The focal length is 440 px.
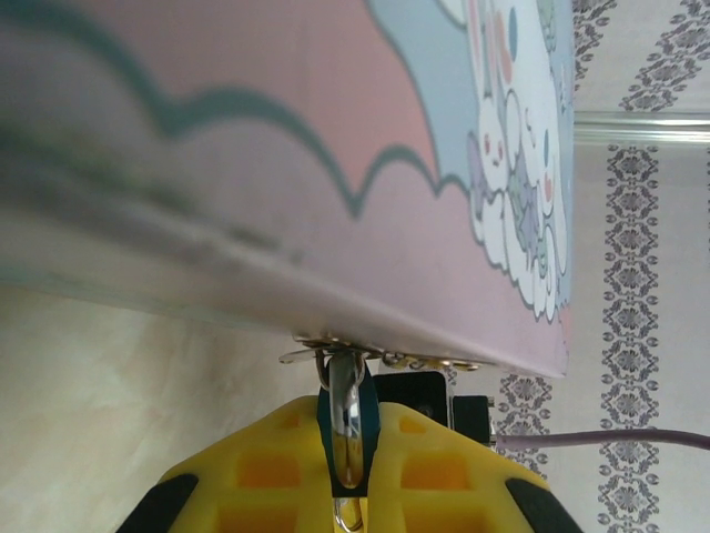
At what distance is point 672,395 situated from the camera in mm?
583

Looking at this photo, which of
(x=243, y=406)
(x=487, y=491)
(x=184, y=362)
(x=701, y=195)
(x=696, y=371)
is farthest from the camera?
(x=701, y=195)

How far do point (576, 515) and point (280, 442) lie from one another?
65.7 centimetres

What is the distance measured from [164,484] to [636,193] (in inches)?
30.46

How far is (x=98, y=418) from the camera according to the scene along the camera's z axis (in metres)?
0.12

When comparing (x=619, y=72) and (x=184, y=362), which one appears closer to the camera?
(x=184, y=362)

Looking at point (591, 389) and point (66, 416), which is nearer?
point (66, 416)

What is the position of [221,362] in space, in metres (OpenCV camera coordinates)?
(-0.051, 0.037, 0.177)

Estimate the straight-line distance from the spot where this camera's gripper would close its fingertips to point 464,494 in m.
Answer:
0.04

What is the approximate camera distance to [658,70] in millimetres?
579

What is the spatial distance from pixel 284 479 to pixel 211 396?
0.11 meters

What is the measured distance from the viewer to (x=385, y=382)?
0.717ft

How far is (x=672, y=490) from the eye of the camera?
55.6 centimetres

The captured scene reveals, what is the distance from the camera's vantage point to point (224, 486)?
0.06 metres

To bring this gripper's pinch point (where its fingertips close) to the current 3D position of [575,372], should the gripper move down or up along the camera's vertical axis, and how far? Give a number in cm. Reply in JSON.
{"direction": "down", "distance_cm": 11.1}

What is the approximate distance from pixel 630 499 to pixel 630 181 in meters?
0.45

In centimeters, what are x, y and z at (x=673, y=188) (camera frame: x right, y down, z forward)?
(49.2, -12.3, 65.0)

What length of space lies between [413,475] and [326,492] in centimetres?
1.7

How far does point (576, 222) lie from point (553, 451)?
1.109 ft

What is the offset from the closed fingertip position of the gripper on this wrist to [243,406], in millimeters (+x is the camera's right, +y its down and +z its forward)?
(-49, 29, 108)

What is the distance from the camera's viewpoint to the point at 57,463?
10.5cm

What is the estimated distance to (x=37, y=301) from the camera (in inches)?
3.74

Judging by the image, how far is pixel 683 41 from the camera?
1.740 ft

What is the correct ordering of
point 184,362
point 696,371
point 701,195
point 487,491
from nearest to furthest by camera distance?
point 487,491
point 184,362
point 696,371
point 701,195

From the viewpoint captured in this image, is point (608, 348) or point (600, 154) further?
point (600, 154)

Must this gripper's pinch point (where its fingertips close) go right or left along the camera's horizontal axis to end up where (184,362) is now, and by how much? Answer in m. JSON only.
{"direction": "left", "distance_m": 0.058}

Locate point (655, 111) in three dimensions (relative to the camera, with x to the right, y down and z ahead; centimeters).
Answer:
(46.6, -24.0, 65.4)
